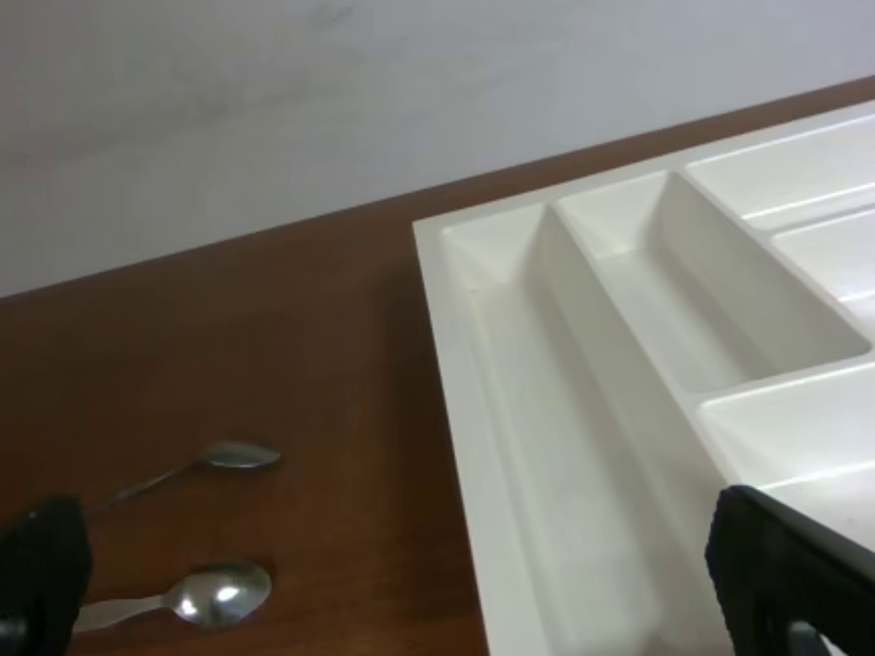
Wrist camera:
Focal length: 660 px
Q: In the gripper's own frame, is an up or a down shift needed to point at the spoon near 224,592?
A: It's down in the gripper's frame.
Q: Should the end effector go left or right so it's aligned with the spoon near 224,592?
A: Left, I think.
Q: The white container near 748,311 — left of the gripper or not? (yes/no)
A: no
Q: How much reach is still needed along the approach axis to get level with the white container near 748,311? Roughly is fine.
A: About 24 centimetres, forward only.
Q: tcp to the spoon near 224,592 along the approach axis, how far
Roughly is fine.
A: 13 centimetres in the pointing direction.
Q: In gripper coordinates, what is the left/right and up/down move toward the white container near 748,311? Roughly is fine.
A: Move 18 centimetres right and 9 centimetres down.
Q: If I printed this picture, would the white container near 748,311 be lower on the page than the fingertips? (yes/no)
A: No.
